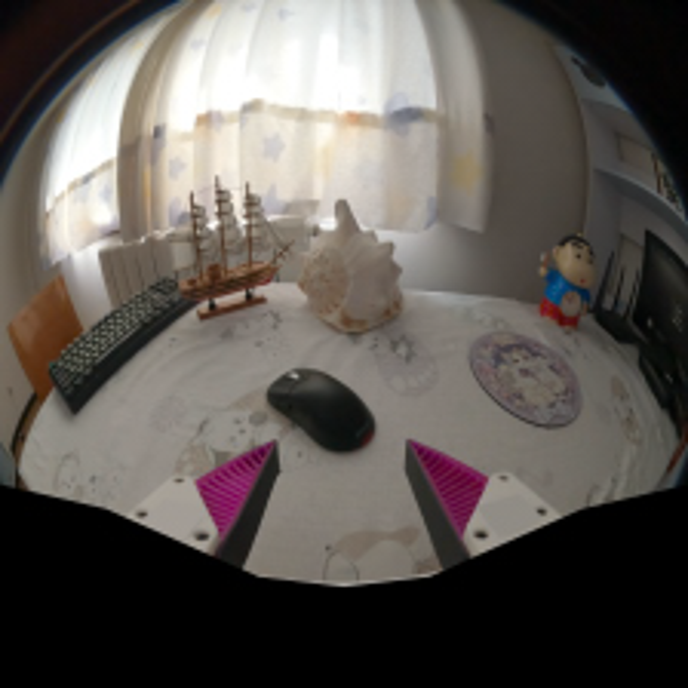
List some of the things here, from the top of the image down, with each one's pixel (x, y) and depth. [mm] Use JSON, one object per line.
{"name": "white radiator", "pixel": [127, 268], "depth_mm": 678}
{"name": "white conch shell", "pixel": [351, 281], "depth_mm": 391}
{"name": "wooden model ship", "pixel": [213, 281], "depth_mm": 399}
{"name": "round mouse pad", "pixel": [526, 376], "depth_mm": 338}
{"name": "black computer mouse", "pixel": [320, 406], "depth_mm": 255}

